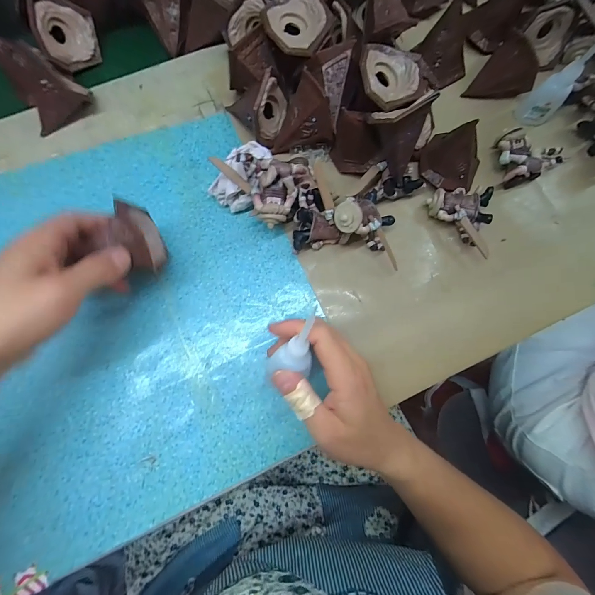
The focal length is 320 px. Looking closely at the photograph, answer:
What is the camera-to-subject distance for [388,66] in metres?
0.298

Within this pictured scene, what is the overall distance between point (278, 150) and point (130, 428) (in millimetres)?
306

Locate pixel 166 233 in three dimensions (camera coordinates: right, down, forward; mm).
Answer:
(-132, -64, 319)

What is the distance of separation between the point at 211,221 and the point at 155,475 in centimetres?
24.1

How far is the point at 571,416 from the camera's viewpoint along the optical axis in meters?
0.387

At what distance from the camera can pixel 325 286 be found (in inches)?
12.49

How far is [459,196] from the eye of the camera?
316 mm

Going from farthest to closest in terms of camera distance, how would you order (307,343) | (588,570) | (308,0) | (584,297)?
(588,570)
(584,297)
(308,0)
(307,343)

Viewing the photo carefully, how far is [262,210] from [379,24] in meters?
0.221

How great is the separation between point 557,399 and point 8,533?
0.598 m

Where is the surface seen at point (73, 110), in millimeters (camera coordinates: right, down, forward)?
(-233, -194, 329)

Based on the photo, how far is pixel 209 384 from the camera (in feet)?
0.960

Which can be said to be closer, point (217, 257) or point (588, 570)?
point (217, 257)

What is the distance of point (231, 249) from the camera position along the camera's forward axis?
31.9 centimetres

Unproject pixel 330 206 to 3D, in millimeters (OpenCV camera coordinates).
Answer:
(30, -83, 287)

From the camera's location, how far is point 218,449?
0.930 feet

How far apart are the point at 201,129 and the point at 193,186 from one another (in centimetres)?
6.7

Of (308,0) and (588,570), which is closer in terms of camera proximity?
(308,0)

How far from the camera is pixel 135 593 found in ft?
1.241

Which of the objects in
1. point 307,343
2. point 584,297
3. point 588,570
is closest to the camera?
point 307,343

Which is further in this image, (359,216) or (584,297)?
(584,297)

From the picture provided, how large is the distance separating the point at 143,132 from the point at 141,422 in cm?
29.7

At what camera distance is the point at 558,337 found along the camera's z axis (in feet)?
1.424
